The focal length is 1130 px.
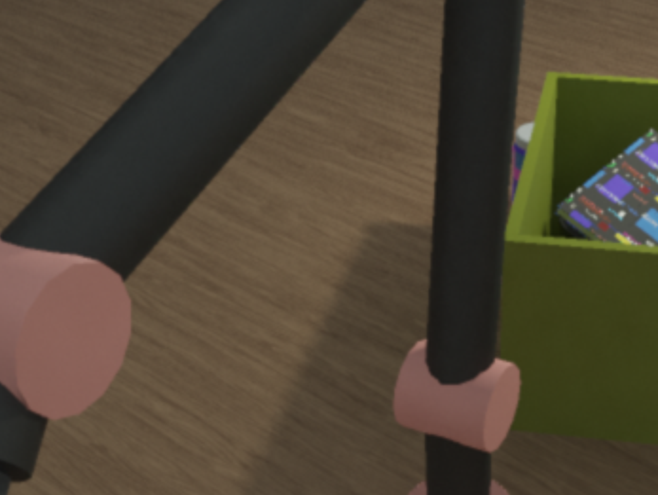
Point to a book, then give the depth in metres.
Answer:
(655, 200), 1.145 metres

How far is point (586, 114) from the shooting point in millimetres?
1338

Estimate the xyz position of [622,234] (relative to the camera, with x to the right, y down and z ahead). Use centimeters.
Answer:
(28.9, -1.4, 109.3)

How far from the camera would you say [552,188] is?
4.591 feet

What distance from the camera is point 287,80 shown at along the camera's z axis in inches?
24.30

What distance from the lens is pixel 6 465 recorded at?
51.3cm

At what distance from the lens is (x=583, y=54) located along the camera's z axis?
1.971 m

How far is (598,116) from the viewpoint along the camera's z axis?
1335 mm

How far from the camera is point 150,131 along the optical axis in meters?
0.571

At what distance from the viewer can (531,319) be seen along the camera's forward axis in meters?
1.043
